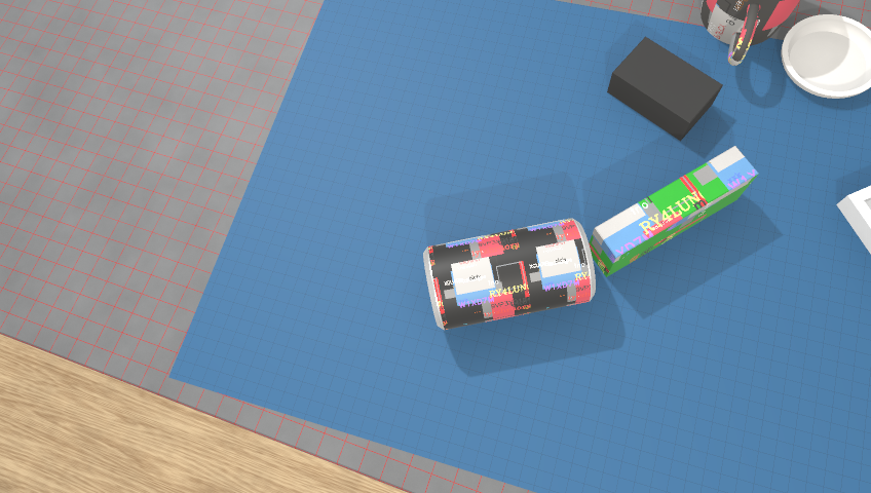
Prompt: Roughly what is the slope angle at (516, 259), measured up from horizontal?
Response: 0 degrees

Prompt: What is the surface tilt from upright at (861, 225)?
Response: 1 degree

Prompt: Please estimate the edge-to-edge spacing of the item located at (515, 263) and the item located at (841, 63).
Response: 23.9 cm

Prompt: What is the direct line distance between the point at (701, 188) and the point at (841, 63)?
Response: 20.9 cm

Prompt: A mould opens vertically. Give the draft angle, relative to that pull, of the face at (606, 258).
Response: 0 degrees

